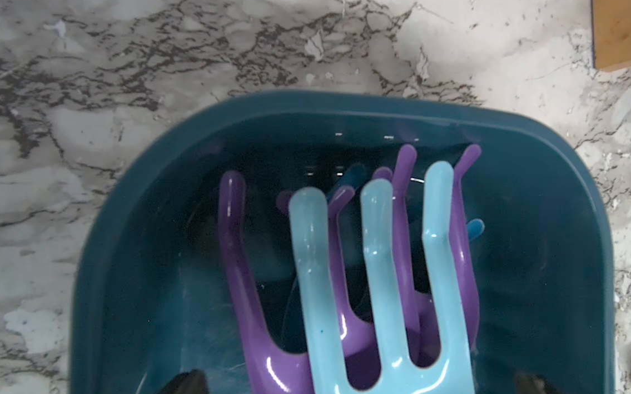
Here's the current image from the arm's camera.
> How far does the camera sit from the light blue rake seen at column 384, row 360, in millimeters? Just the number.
114
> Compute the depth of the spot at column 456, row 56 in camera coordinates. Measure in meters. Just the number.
0.182
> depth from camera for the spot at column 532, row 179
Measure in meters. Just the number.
0.137
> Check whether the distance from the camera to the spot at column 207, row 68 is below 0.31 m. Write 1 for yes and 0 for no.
1
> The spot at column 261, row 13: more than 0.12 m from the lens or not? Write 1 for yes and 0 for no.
1
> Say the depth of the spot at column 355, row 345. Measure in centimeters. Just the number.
11.7
